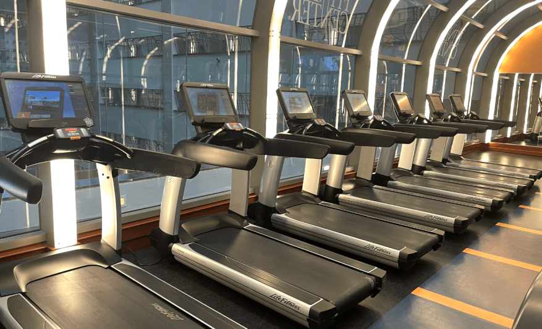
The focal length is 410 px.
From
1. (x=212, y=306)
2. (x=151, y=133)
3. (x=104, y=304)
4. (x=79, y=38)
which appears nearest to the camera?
(x=104, y=304)

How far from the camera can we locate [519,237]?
4.05 m

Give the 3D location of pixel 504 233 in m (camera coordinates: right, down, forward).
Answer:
(2.36, 0.69, 4.16)

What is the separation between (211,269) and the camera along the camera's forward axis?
8.87 feet

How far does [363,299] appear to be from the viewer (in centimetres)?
246

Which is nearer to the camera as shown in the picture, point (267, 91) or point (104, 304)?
point (104, 304)

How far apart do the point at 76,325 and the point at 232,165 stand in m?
1.21

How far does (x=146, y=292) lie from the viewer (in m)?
2.31

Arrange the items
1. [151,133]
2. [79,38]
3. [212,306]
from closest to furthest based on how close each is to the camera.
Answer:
[212,306] < [79,38] < [151,133]

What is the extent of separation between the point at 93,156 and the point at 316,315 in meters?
1.64

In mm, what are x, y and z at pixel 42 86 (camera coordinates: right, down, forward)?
(-1266, -431, 2289)

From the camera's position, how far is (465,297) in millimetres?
2803

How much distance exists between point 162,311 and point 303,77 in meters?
4.29

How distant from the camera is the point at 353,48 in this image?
19.1 ft

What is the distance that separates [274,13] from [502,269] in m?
3.10

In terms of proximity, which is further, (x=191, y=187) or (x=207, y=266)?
(x=191, y=187)

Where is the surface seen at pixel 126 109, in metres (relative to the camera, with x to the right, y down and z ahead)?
(-1.37, -0.52, 3.91)

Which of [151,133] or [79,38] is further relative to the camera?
[151,133]

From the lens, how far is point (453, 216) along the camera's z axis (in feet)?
12.8

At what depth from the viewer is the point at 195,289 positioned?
9.16 feet

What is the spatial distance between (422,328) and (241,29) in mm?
3118

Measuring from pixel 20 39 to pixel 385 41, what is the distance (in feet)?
20.2

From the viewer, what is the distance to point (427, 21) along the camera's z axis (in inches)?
293
